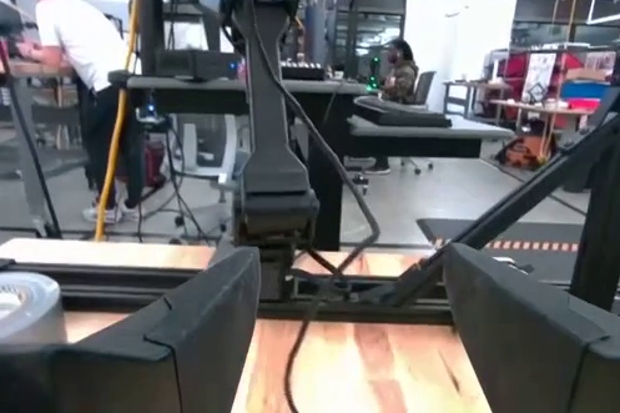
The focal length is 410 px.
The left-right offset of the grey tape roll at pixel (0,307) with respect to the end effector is 301 mm to the left.
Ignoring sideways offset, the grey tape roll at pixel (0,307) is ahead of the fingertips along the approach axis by 206 mm.
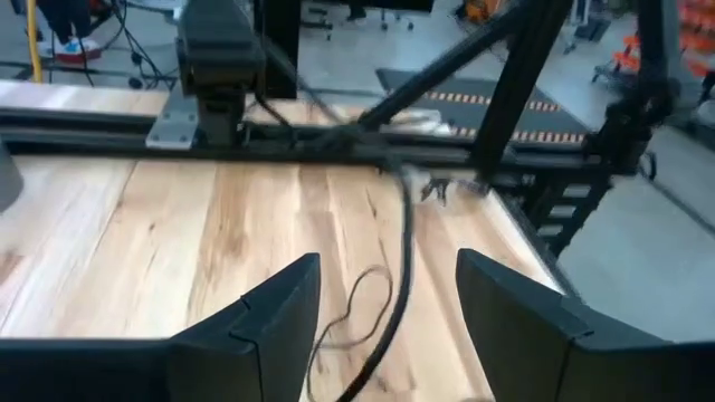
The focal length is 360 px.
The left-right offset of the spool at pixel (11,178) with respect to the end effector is 349 mm to the left.
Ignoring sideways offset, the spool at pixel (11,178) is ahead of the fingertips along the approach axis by 237 mm.
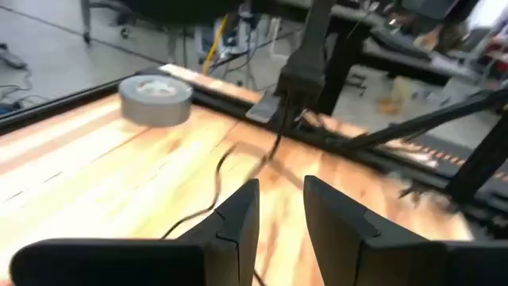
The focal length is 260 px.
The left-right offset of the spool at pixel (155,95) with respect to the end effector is 199 mm to the left.
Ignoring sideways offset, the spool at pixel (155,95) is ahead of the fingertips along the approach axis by 387 mm.
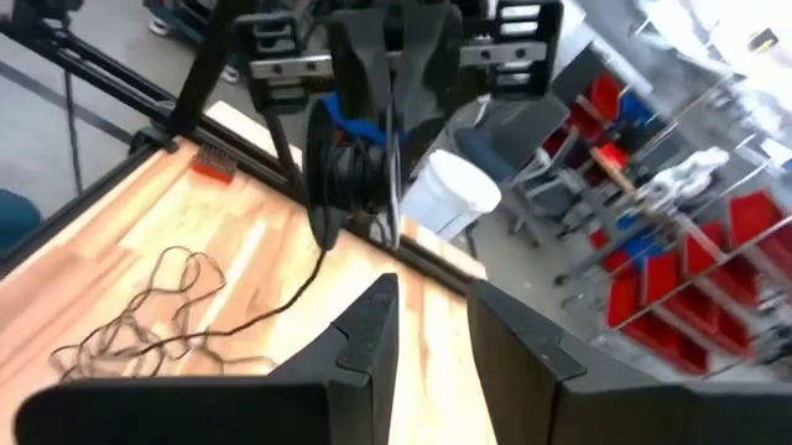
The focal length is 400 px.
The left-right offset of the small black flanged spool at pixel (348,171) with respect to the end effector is 32 mm to the left.
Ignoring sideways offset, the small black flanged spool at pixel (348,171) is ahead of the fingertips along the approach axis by 71 mm.
